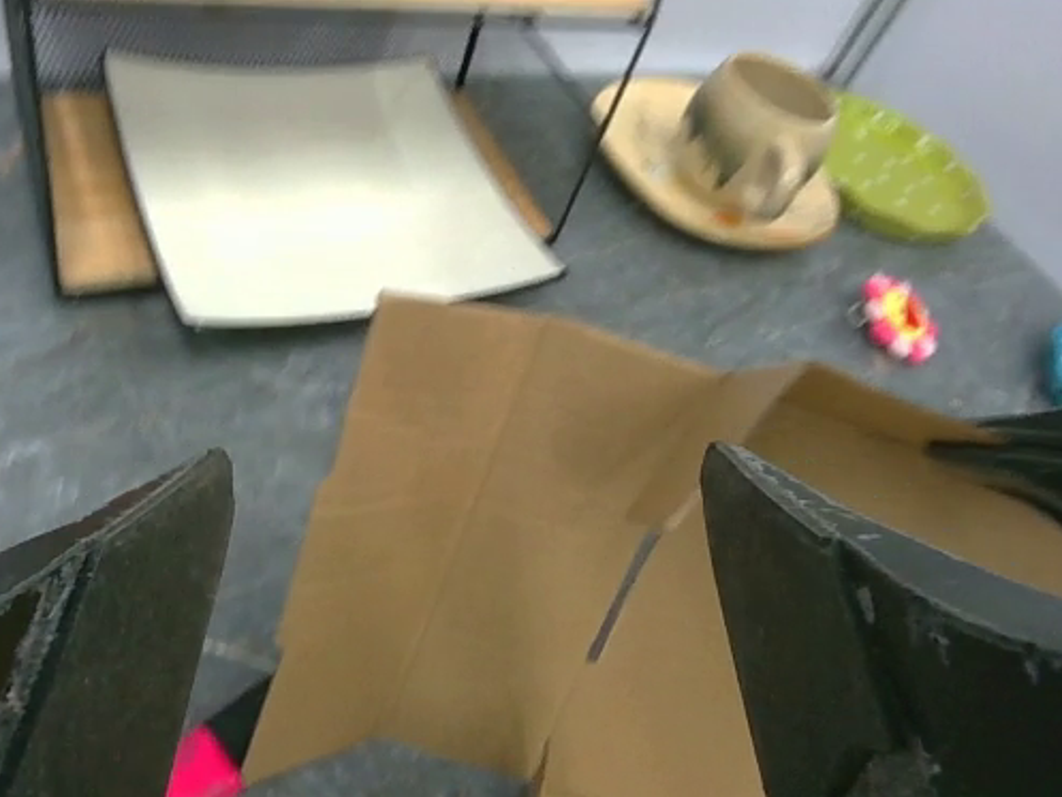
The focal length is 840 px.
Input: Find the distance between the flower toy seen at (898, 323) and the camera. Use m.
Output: 0.572 m
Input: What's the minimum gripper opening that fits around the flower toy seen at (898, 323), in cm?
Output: 6.6 cm
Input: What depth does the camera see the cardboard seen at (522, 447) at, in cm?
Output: 27.0 cm
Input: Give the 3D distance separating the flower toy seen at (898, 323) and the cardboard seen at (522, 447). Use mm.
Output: 412 mm
